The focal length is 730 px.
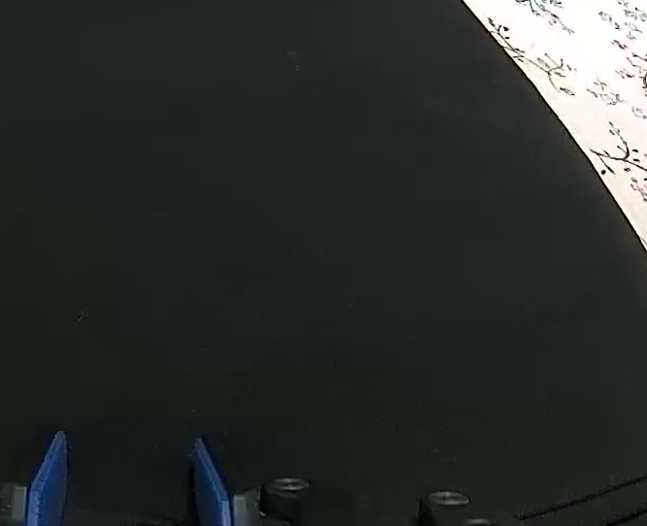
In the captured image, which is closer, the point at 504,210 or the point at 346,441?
the point at 346,441

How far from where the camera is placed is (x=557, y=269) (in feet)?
0.700

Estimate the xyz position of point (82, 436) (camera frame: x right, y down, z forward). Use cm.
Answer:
(-4.8, 3.5, 13.9)

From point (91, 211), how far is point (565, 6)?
0.994 ft

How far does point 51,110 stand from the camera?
19.8 centimetres

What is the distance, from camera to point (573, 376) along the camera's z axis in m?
0.188

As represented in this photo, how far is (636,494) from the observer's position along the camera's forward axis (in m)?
0.169

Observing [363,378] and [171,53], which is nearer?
[363,378]

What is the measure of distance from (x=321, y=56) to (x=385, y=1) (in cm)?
6.1

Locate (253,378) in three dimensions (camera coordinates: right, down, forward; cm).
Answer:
(-1.5, 2.6, 15.9)

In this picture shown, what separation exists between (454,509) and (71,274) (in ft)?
0.352

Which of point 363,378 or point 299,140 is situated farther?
point 299,140

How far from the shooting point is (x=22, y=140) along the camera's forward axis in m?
0.187

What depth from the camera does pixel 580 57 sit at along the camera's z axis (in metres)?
0.331

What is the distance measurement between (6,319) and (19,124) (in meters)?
0.068

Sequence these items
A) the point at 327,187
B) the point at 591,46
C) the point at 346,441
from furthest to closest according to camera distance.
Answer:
1. the point at 591,46
2. the point at 327,187
3. the point at 346,441

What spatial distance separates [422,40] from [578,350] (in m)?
0.138

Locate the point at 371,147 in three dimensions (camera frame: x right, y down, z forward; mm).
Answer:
(15, -35, 222)

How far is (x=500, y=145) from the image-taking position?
0.244 m

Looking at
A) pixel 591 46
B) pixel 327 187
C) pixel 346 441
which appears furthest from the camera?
pixel 591 46

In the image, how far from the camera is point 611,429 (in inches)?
7.08

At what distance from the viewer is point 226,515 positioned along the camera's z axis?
102 mm
